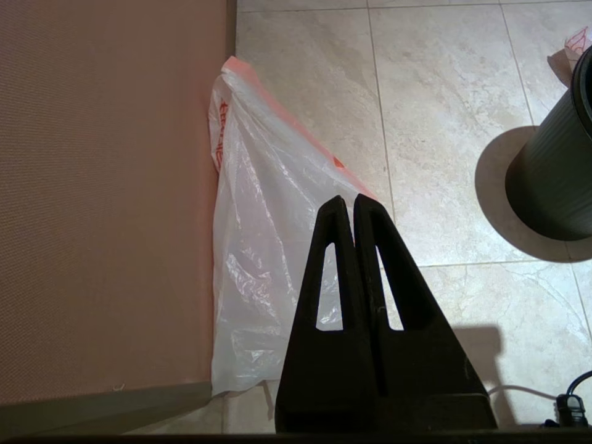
I'd like the distance from the camera to the full bag located at (265,235). The camera's distance to the full bag located at (265,235) comes out to 52.1 centimeters.
Of the spot at pixel (112,210) and the spot at pixel (449,68), which sits deeper in the scene? Comparing the spot at pixel (112,210) with the spot at pixel (449,68), the object at greater depth is the spot at pixel (449,68).
From the camera's point of view, is the spot at pixel (389,116) more than 100 centimeters away? True or false? false
